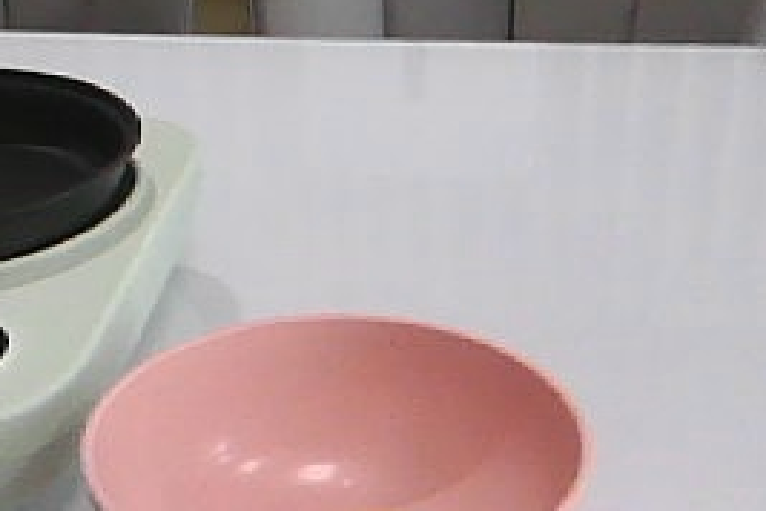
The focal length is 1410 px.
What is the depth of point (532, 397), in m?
0.40
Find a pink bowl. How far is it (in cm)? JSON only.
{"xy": [253, 434], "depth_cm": 41.8}
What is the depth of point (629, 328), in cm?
54.9
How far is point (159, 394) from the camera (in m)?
0.40
